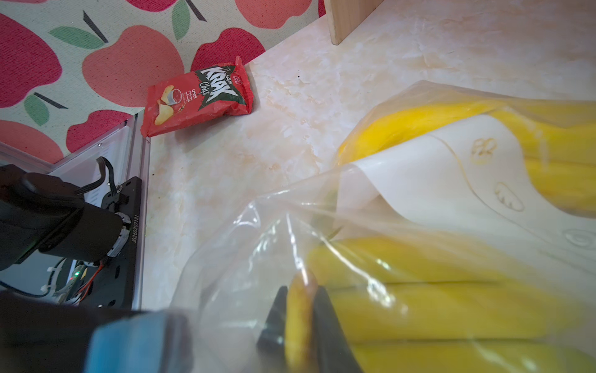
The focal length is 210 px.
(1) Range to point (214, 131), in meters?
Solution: I'd estimate 0.361 m.
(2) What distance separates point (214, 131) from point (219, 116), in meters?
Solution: Looks like 0.026 m.
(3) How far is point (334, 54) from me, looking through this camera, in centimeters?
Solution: Maybe 36.0 cm.
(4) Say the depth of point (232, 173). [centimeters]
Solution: Looks like 29.8 cm.
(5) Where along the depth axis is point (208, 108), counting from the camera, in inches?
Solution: Point (208, 108) sits about 13.2 in away.
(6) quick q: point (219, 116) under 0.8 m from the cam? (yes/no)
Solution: yes
